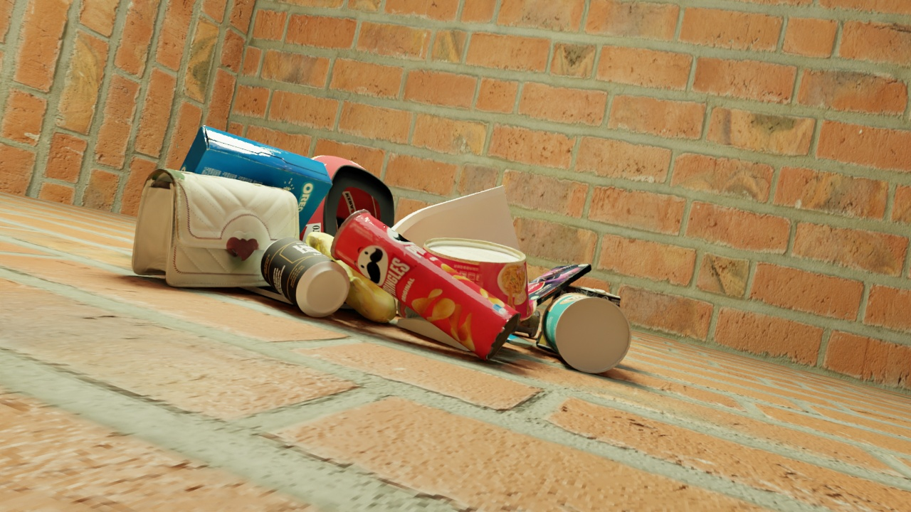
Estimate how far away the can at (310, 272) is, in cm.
82.7
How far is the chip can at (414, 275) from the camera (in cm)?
77.1
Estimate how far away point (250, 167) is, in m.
0.964
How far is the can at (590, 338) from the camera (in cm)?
92.3
